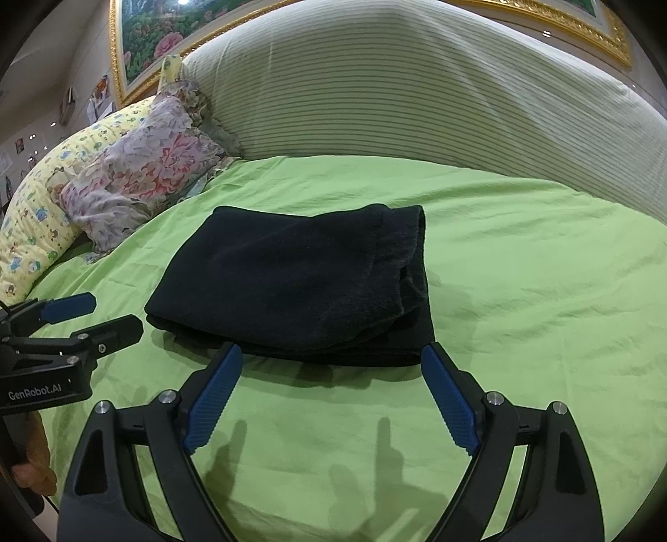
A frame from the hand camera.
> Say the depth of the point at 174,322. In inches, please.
roughly 7.1 in
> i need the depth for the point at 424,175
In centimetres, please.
roughly 36.3 cm
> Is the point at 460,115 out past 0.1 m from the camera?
yes
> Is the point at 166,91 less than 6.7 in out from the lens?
no
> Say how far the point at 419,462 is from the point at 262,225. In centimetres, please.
roughly 23.6 cm
